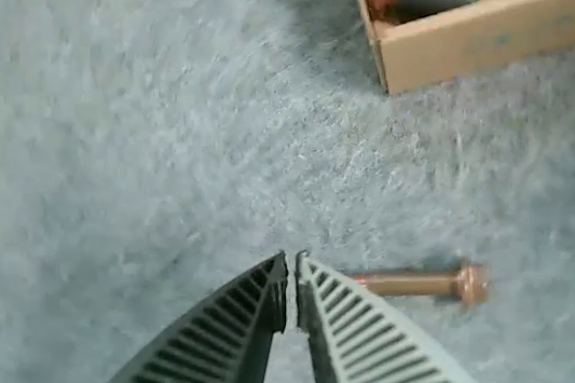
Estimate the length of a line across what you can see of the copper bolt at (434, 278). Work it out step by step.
Real size ≈ 5.0 cm
Edges: (364, 271), (486, 284)
Size in pixels = √((486 − 364)² + (284 − 271)²) = 123 px
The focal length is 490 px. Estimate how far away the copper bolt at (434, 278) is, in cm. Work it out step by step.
Depth = focal length × real size / size in pixels = 490 × 5.0 / 123 = 19.9 cm
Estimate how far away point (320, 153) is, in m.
0.226
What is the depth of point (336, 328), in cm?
9.9
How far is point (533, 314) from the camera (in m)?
0.192
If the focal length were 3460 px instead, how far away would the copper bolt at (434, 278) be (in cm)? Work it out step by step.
Depth = focal length × real size / size in pixels = 3460 × 5.0 / 123 = 140.7 cm
